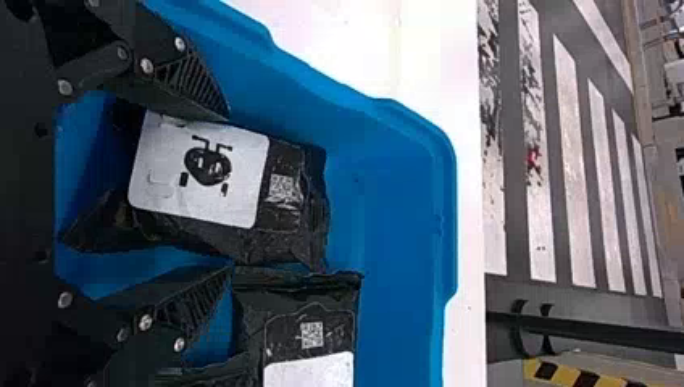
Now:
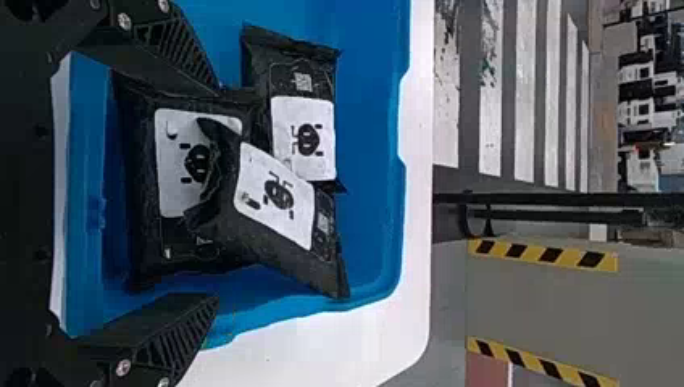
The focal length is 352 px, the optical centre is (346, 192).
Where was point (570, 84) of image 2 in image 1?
[624, 178]
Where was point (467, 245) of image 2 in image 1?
[522, 368]
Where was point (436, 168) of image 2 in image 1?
[486, 276]
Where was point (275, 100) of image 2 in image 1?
[269, 369]
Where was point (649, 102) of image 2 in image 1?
out of view
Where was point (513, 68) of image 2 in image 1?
[561, 166]
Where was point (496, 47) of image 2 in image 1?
[540, 146]
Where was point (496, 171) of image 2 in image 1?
[550, 277]
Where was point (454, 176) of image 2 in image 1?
[503, 284]
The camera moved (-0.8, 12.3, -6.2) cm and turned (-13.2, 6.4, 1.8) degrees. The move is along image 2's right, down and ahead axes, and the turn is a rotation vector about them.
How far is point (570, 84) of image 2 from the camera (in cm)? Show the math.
In image 1: (624, 178)
Lens distortion: small
Without the rotation = (624, 178) rotated by (13.2, -6.4, -1.8) degrees = (572, 91)
Disparity in y = 91 − 84 = 7 px, too small to triangulate
Depth ≈ 439.9 cm
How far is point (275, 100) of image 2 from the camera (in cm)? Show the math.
In image 1: (269, 369)
Lens distortion: small
Without the rotation = (269, 369) rotated by (13.2, -6.4, -1.8) degrees = (239, 283)
Disparity in y = 283 − 100 = 183 px
Pixels from centre = 283 − 192 = 91 px
Depth = (focal length × move down − pixels from centre × move ahead) / disparity = (352 × 12.3 − 91 × (-6.2)) / 183 = (4329.6 − (-564.2)) / 183 = 4893.8 / 183 = 26.7 cm
